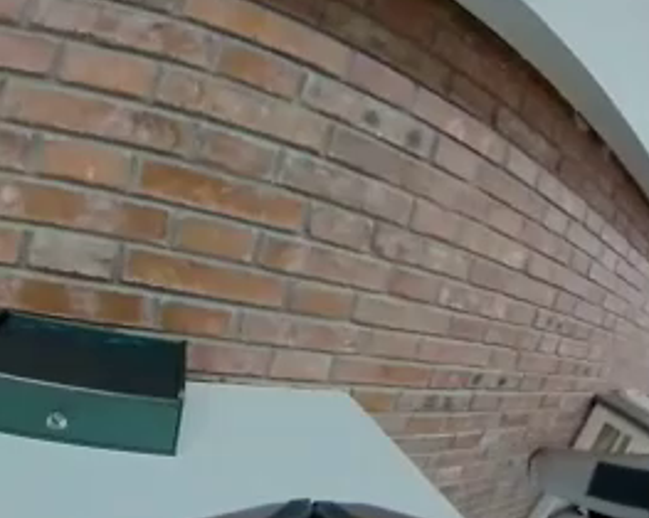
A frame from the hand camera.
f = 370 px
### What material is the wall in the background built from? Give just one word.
Brick

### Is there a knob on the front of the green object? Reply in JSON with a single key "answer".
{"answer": "yes"}

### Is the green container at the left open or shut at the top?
Open at the top

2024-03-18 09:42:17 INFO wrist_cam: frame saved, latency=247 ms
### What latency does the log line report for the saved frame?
The log line reports a latency of 247 ms.

### Could you work out the distance between the spot at pixel (x=507, y=260) and the brick wall @ (x=139, y=107)? Use cm. No need to be exact.
74 centimeters

